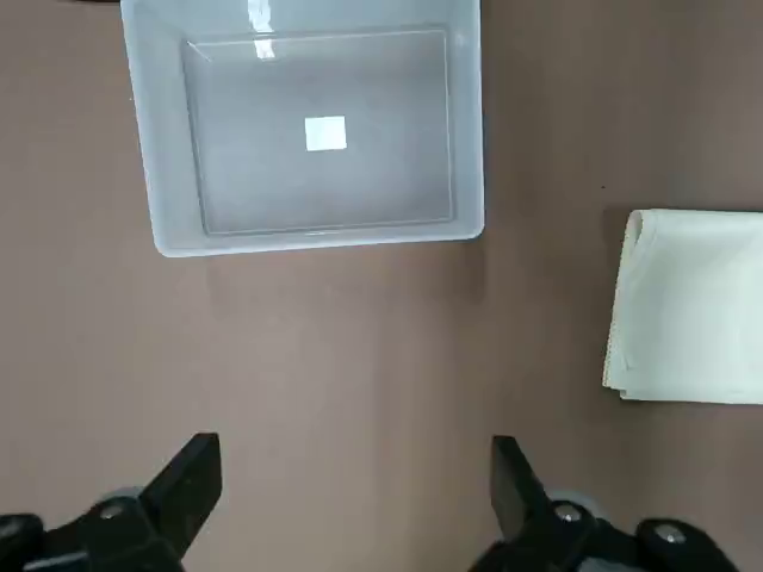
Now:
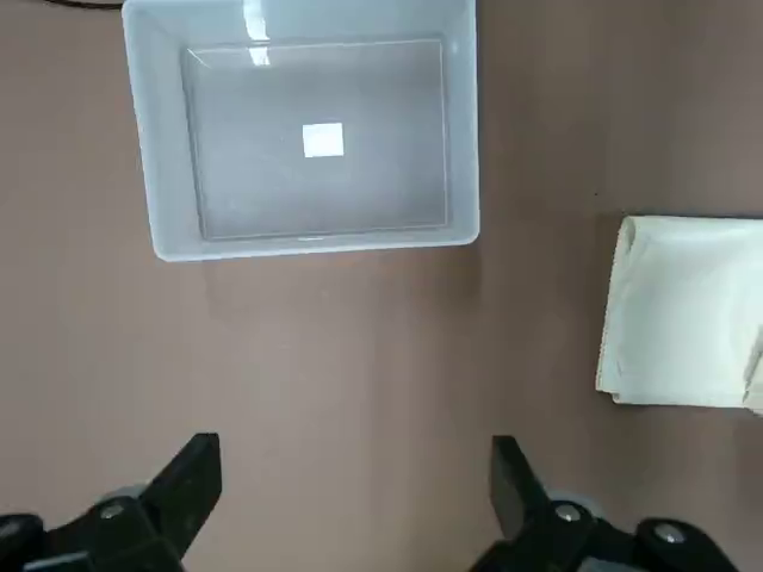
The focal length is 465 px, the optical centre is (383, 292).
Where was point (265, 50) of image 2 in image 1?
[269, 43]
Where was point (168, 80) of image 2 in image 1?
[169, 74]
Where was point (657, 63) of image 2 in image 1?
[667, 53]
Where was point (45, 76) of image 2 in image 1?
[47, 72]
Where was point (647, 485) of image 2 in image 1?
[656, 483]
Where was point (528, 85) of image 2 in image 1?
[535, 76]
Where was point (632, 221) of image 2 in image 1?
[639, 214]
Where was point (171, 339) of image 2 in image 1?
[174, 335]
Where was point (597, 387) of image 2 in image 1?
[604, 384]
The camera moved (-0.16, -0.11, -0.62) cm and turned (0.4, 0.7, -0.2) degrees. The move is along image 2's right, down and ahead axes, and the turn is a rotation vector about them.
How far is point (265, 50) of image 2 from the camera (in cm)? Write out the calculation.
Same point in image 1: (269, 43)
Lens distortion: small
Corrected for the turn = (269, 43) rotated by (-0.4, -0.7, 0.2) degrees = (264, 46)
Disparity in y = 46 - 50 = -4 px, too small to triangulate
Estimated depth ≈ 52.0 cm
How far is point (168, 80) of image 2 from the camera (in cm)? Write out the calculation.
Same point in image 1: (169, 74)
Lens distortion: small
Corrected for the turn = (169, 74) rotated by (-0.4, -0.7, 0.2) degrees = (164, 76)
Disparity in x = 164 - 168 = -4 px, too small to triangulate
Estimated depth ≈ 49.2 cm
